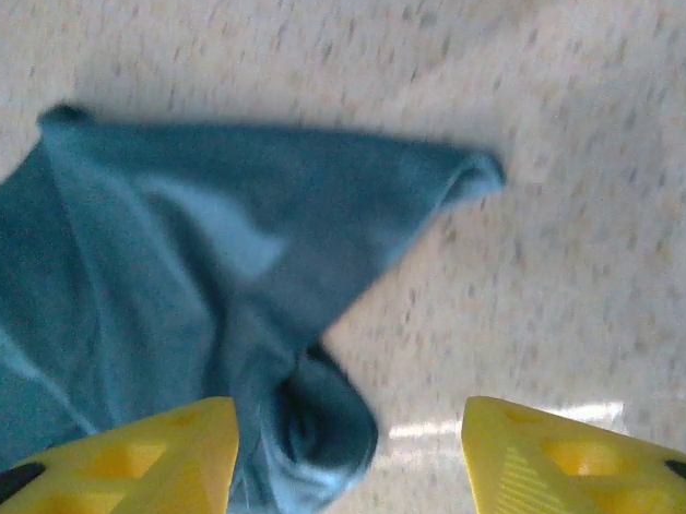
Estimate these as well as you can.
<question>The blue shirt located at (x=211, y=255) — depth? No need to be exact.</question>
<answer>177 millimeters</answer>
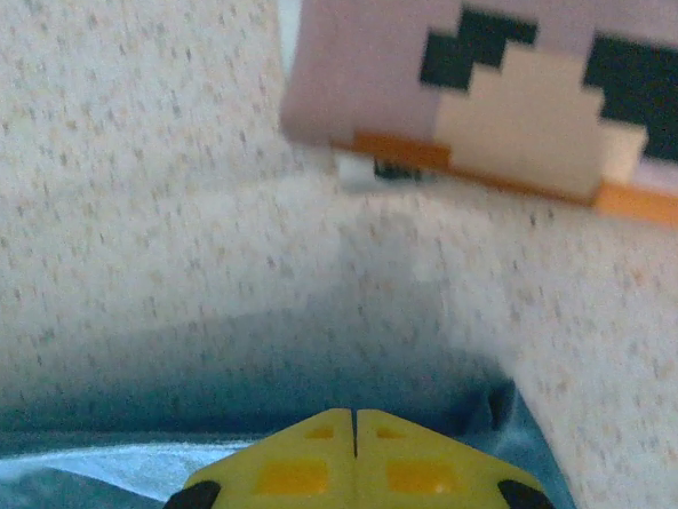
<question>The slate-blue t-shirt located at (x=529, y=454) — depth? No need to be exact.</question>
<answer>163 millimeters</answer>
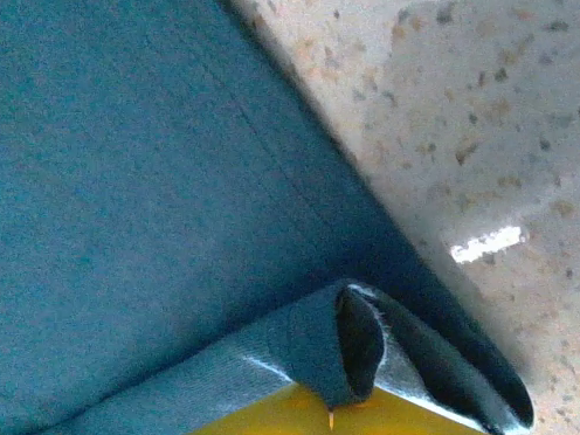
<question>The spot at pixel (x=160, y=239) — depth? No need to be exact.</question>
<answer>123 millimeters</answer>
